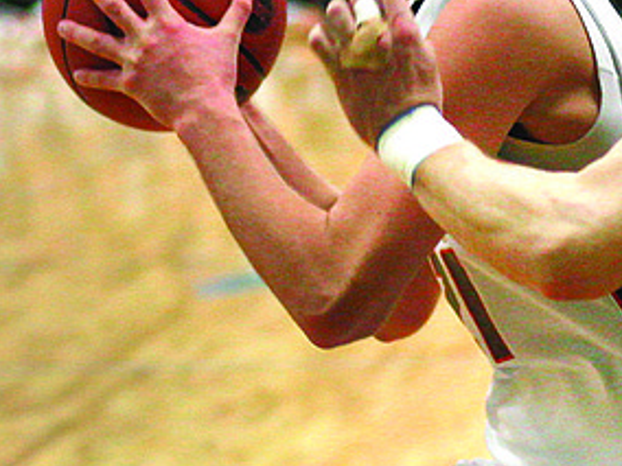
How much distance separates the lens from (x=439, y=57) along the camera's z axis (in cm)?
234

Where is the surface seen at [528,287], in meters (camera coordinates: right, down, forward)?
(0.25, 0.06, 2.21)

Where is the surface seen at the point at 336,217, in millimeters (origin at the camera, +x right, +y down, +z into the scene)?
(31, -19, 2333)

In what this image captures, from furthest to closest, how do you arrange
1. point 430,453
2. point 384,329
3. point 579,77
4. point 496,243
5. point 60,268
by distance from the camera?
point 60,268
point 430,453
point 384,329
point 579,77
point 496,243

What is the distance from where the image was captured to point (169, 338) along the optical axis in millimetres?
6418

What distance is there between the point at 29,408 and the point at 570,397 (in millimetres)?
3452

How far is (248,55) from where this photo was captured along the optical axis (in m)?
2.74

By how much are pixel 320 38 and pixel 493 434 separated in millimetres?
743

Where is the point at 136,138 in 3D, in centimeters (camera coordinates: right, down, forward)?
(-99, -54, 1110)

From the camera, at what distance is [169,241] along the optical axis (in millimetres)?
8022

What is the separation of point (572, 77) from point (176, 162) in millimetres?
7875

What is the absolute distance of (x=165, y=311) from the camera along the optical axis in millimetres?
6781

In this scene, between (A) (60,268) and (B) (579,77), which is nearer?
(B) (579,77)

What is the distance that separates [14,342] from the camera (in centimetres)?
648

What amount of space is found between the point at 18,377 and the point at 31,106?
6.68 meters

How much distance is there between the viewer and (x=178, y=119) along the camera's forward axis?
2.43m

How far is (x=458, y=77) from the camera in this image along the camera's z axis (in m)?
2.33

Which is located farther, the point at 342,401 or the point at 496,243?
the point at 342,401

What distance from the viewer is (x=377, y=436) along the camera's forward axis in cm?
519

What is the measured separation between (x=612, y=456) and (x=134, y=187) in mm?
7047

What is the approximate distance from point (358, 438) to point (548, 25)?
2952 millimetres

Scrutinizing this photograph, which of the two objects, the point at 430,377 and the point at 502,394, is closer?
the point at 502,394

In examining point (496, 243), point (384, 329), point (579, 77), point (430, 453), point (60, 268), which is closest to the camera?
point (496, 243)
